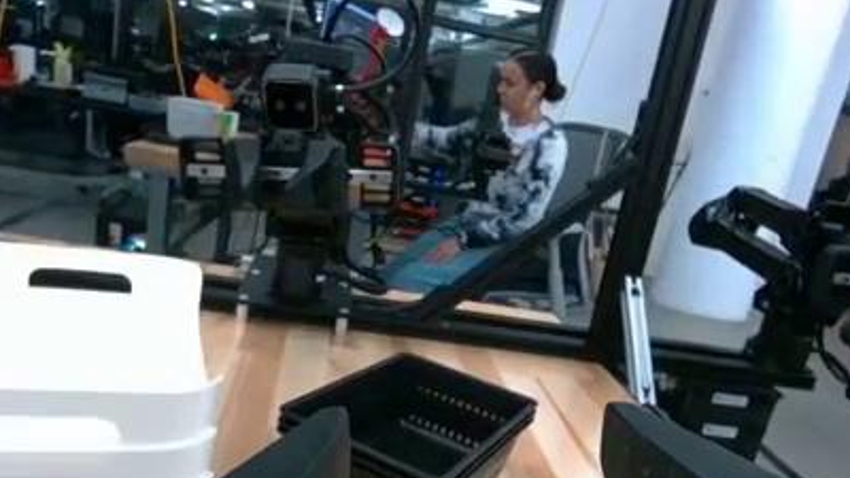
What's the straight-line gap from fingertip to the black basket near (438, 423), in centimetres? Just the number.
41.6

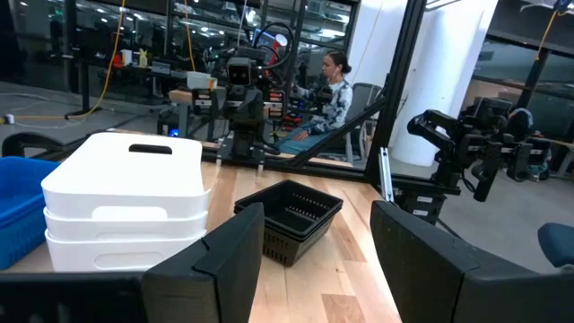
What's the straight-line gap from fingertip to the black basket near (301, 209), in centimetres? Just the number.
41.7

